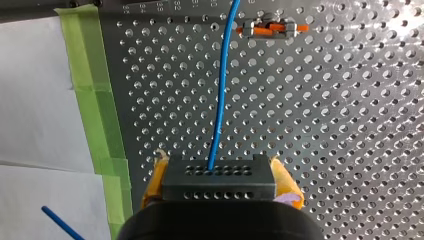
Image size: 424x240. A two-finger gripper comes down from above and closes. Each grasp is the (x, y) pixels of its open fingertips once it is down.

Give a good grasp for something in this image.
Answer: [[269, 54], [272, 3]]

